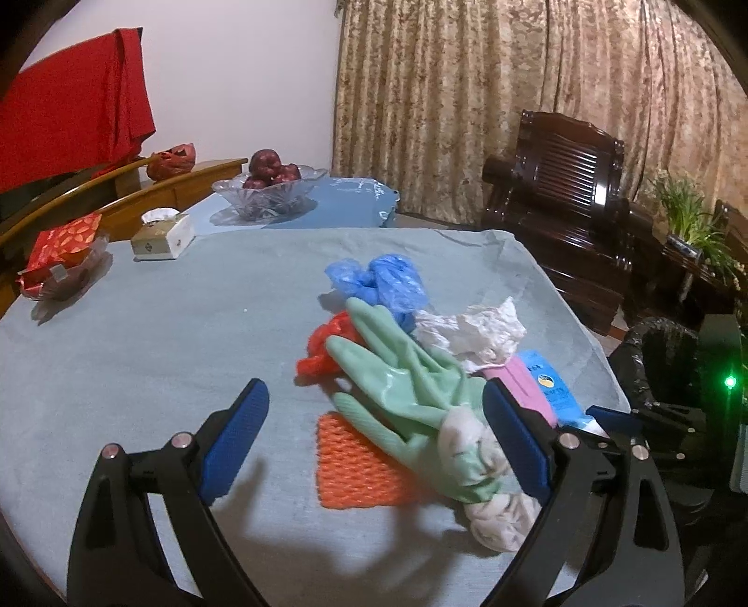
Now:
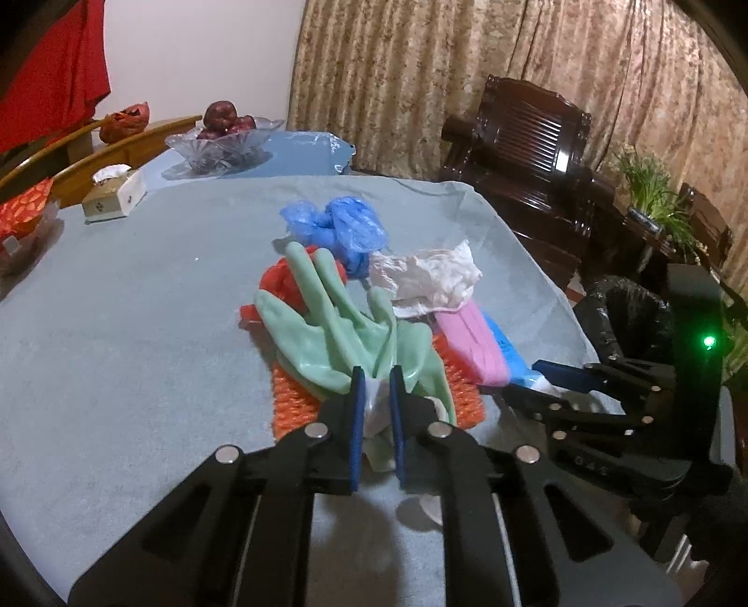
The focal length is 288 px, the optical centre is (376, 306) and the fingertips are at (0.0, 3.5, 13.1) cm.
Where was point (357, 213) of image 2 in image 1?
[399, 272]
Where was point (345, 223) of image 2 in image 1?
[387, 284]
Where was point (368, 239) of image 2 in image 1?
[409, 299]
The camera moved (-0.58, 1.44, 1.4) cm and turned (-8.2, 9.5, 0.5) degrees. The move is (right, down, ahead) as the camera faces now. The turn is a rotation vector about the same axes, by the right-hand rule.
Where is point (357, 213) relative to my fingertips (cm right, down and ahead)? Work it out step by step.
Same point in image 1: (399, 272)
Lens distortion: too large to triangulate
Depth ≈ 26.7 cm
Right of the camera ≈ -1.8 cm
Down from the camera ≈ -8.9 cm
Offset = (right, down, depth) - fingertips = (-1.8, -8.9, 26.7) - (0.0, 3.5, 13.1) = (-1.8, -12.4, 13.6) cm
Would the fingertips close on that exact spot? no
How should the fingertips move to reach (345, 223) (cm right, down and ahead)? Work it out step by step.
Same point in image 1: (387, 284)
Lens distortion: too large to triangulate
Depth ≈ 25.5 cm
Right of the camera ≈ -2.8 cm
Down from the camera ≈ -7.6 cm
Offset = (right, down, depth) - fingertips = (-2.8, -7.6, 25.5) - (0.0, 3.5, 13.1) = (-2.8, -11.1, 12.4) cm
Would the fingertips close on that exact spot? no
